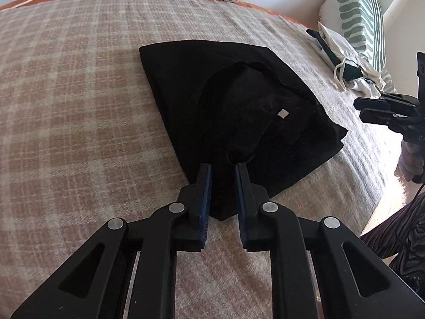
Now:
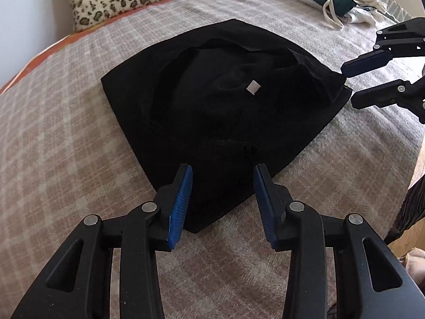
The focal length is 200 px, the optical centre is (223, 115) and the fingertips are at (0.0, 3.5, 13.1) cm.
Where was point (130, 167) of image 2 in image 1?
[161, 146]
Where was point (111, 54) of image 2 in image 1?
[149, 26]
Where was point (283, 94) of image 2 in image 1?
[300, 132]
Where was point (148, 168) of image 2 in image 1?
[181, 155]
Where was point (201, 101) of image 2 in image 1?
[242, 113]
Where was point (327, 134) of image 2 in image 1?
[318, 172]
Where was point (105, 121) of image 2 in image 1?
[137, 91]
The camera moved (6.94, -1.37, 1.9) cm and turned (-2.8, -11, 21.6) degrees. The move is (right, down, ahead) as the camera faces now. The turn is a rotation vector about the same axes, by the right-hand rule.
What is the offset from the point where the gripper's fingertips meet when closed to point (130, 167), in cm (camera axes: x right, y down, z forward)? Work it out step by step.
Match in image 1: (161, 146)
Lens distortion: too large to triangulate
Depth ≈ 15.4 cm
Right of the camera ≈ -7.9 cm
Down from the camera ≈ 4.4 cm
Offset = (right, down, depth) - fingertips = (-7.9, 4.4, 15.4) - (0.0, 3.5, 13.1) = (-7.9, 0.9, 2.3) cm
Would the fingertips close on that exact spot? no
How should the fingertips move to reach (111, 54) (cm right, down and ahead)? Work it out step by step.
Match in image 1: (149, 26)
Lens distortion: too large to triangulate
Depth ≈ 27.1 cm
Right of the camera ≈ -17.6 cm
Down from the camera ≈ -9.7 cm
Offset = (right, down, depth) - fingertips = (-17.6, -9.7, 27.1) - (0.0, 3.5, 13.1) = (-17.6, -13.2, 14.0) cm
Would the fingertips close on that exact spot? no
